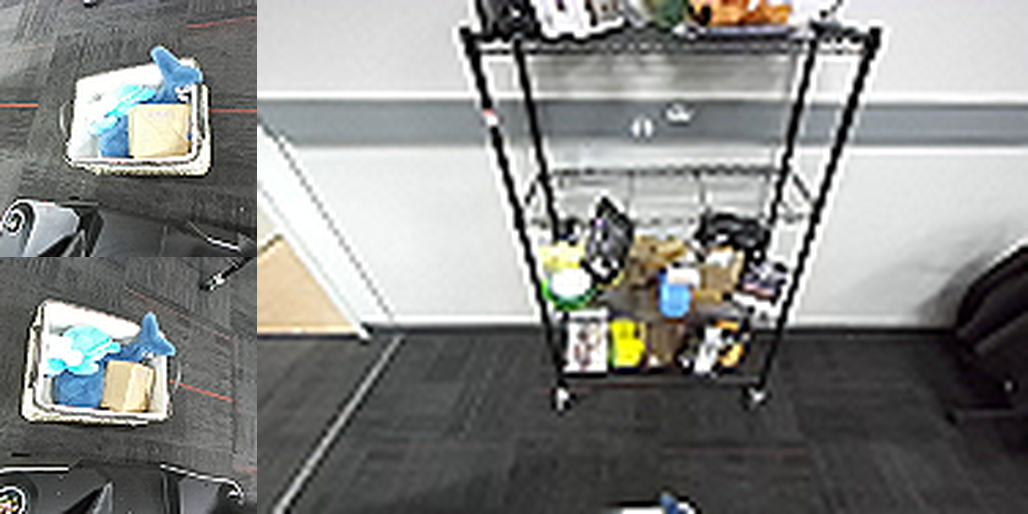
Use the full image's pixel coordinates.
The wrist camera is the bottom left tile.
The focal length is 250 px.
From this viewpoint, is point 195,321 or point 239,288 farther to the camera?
point 239,288

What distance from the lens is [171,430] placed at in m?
0.947

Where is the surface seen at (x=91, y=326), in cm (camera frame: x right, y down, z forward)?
(-10.7, -17.1, 72.8)

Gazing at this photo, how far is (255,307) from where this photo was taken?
1.443m

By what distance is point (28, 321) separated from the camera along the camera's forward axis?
0.777m

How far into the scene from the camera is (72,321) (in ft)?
2.340

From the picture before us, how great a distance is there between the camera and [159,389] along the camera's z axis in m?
0.771

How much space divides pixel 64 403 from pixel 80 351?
0.487 feet

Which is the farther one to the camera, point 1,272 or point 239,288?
point 239,288

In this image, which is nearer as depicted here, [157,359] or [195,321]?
[157,359]

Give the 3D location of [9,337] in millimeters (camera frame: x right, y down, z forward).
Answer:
(-347, -140, 738)

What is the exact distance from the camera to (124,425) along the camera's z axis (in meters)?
0.859

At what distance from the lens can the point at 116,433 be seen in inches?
32.89

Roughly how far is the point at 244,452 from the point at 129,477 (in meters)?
0.769

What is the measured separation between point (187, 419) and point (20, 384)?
636 millimetres

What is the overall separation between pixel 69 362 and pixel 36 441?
0.254 m

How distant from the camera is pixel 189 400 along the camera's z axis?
102.9 cm
